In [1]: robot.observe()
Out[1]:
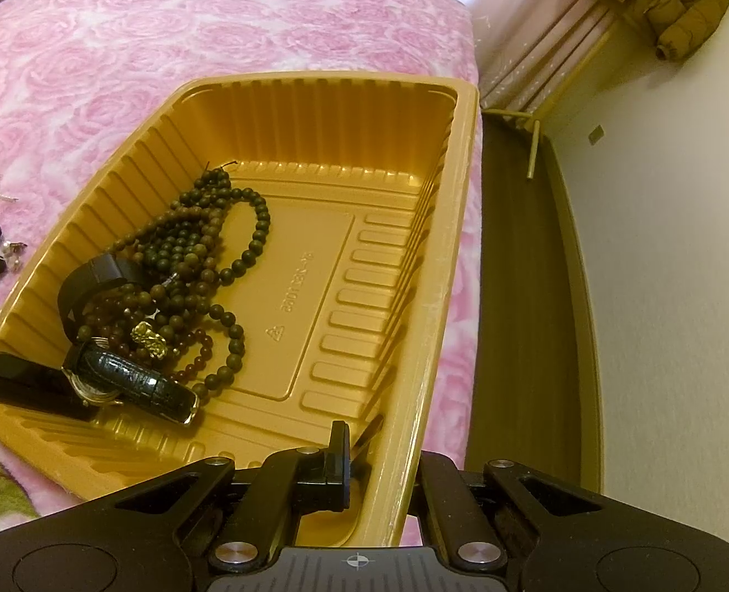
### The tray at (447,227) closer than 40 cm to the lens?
Yes.

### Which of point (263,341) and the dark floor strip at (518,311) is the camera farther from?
The dark floor strip at (518,311).

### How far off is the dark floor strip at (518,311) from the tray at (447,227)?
118.2 cm.

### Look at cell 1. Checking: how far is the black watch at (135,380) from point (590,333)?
137.0 cm.

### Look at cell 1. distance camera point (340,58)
47.1 cm.

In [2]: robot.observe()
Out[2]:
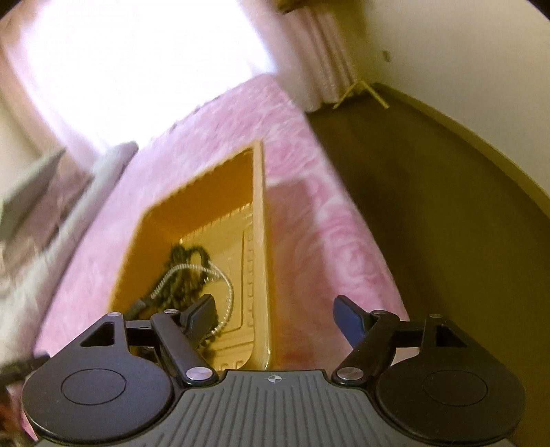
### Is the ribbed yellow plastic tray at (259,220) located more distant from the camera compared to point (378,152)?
No.

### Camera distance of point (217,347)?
20.9 cm.

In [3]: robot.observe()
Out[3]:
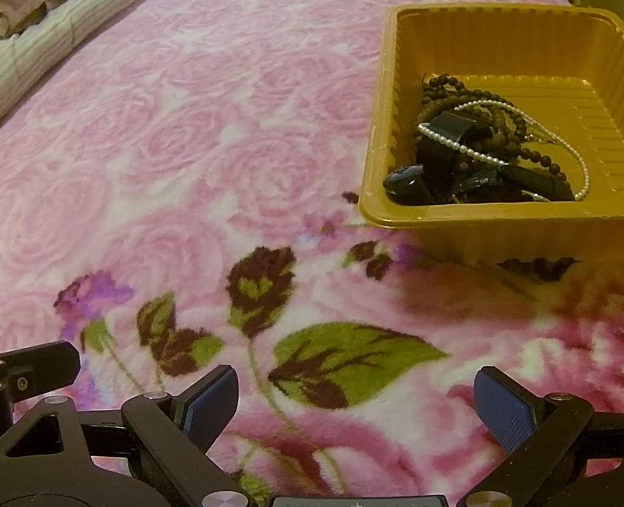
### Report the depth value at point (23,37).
55.3 cm.

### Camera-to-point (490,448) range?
16.1 cm.

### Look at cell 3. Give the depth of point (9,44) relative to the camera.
52.6 cm.

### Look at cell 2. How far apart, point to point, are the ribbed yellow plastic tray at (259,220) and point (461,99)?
128.0 cm.

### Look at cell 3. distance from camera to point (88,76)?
54.5 cm.

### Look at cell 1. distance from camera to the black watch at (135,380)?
15.4 cm.

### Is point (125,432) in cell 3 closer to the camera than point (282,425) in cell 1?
Yes.

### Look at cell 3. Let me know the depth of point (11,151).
43.3 cm.

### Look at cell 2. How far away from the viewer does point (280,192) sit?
31.0 cm.

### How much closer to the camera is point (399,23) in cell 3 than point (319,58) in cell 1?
12.1 cm.

